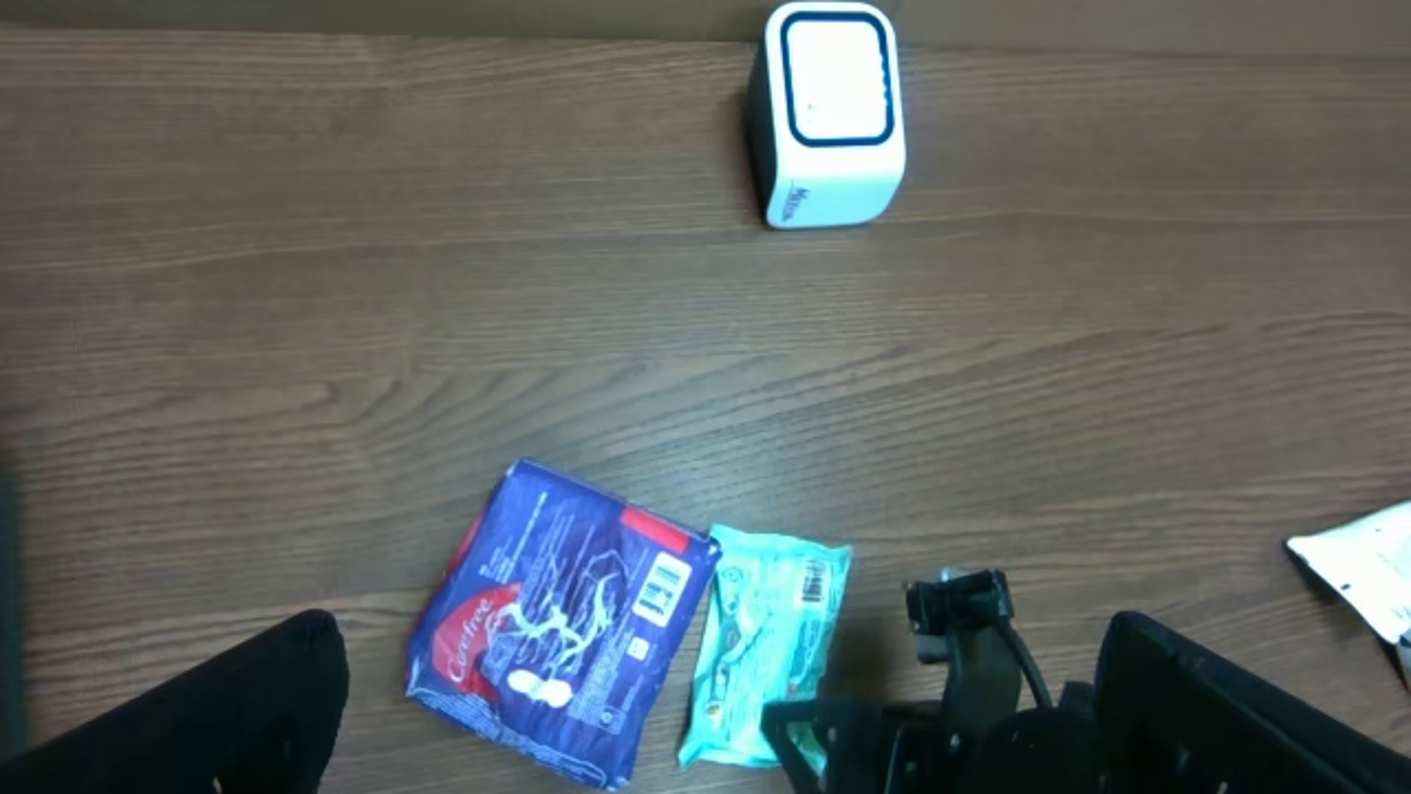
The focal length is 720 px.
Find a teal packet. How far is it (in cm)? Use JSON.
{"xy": [781, 574], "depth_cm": 40.3}
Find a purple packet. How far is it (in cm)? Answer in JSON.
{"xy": [561, 607], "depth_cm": 34.3}
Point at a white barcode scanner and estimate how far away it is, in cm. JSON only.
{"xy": [825, 133], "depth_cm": 45.0}
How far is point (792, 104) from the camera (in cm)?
44.5
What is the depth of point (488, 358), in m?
0.437
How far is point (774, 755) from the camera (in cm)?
37.6
